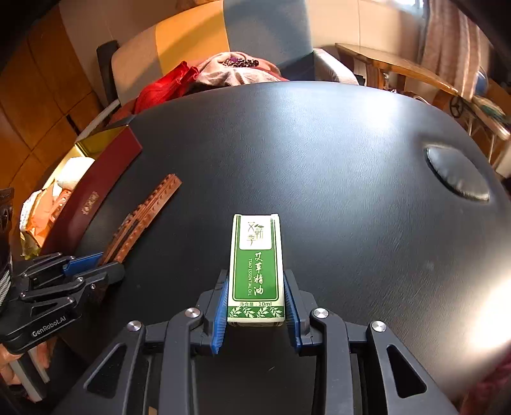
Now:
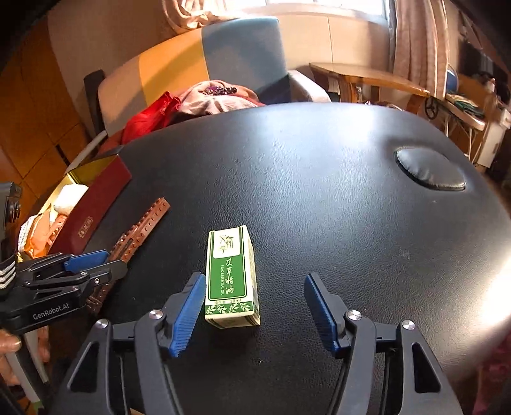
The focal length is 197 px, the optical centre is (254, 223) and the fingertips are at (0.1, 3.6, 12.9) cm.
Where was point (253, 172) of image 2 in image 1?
[272, 153]
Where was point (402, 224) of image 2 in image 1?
[429, 231]
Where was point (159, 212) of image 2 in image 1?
[169, 190]
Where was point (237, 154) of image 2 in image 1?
[256, 131]
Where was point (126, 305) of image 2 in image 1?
[131, 294]
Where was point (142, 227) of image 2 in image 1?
[150, 206]
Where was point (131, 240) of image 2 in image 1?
[137, 221]
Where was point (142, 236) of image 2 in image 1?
[149, 217]
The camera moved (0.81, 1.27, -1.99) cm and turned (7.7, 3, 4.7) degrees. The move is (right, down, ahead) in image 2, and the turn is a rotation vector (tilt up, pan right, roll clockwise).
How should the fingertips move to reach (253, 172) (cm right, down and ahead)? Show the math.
Match in image 1: (272, 153)
Lens distortion: small
Without the rotation = (272, 153) rotated by (-7.7, -3, -4.7) degrees = (257, 181)
Disparity in y = 181 − 172 = 9 px, too small to triangulate
Depth ≈ 25.1 cm
Right of the camera = (x − centre x) × depth ÷ focal length = (253 − 254) × 25.1 ÷ 197 = -0.1 cm
Down from the camera = (y − centre y) × depth ÷ focal length = (172 − 223) × 25.1 ÷ 197 = -6.5 cm
Offset = (right, down, depth) − fingertips = (-0.1, -6.5, 25.1) − (0.1, 3.6, 12.9) = (-0.2, -10.1, 12.2) cm
Would closing now pinch that exact spot? no
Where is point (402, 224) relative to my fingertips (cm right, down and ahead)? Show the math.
Match in image 1: (429, 231)
Lens distortion: too large to triangulate
Depth ≈ 16.6 cm
Right of the camera ≈ 15.8 cm
Down from the camera ≈ 0.1 cm
Offset = (right, down, depth) − fingertips = (15.8, 0.1, 16.6) − (0.1, 3.6, 12.9) = (15.7, -3.5, 3.7) cm
Would closing now pinch that exact spot? no
